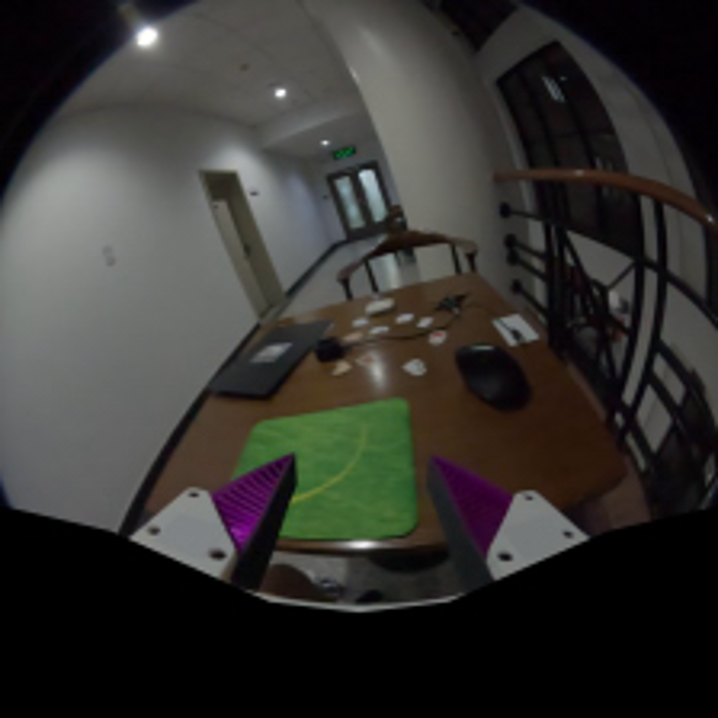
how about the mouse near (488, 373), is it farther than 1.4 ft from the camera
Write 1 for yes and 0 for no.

0

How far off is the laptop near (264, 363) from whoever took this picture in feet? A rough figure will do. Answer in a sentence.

The distance from the camera to the laptop near (264, 363) is 2 ft.

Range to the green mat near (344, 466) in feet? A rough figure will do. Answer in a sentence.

From the viewpoint of this photo, the green mat near (344, 466) is 1 ft away.

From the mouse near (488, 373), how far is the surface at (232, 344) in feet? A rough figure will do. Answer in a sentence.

The vector from the mouse near (488, 373) to the surface at (232, 344) has a length of 9 ft.

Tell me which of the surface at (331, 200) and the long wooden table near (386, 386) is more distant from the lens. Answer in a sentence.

In this photo, of the surface at (331, 200) and the long wooden table near (386, 386), the more distant one is the surface at (331, 200).

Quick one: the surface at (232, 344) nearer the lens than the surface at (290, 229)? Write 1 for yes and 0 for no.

1

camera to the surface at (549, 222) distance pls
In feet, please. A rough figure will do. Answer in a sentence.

Along the camera's viewing axis, the surface at (549, 222) is 3 ft out.

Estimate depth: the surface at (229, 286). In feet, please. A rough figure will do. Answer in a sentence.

The image puts the surface at (229, 286) at a depth of 9 ft.

